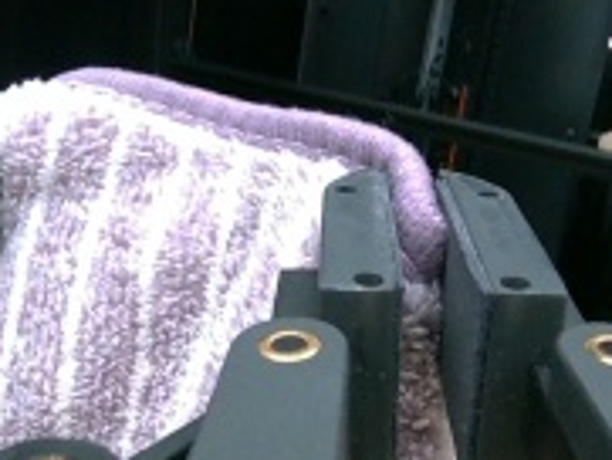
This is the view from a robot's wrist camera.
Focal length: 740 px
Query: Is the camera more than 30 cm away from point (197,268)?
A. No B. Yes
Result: A
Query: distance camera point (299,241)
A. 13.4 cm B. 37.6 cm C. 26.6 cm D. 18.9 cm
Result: A
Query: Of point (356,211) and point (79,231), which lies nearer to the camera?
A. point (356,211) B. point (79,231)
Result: A
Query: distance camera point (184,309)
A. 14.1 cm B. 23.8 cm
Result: A
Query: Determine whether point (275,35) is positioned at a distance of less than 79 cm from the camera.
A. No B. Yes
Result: A
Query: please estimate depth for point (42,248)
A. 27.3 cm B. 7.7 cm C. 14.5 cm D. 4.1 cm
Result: C
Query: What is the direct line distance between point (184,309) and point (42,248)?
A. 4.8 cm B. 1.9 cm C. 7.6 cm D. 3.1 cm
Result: D
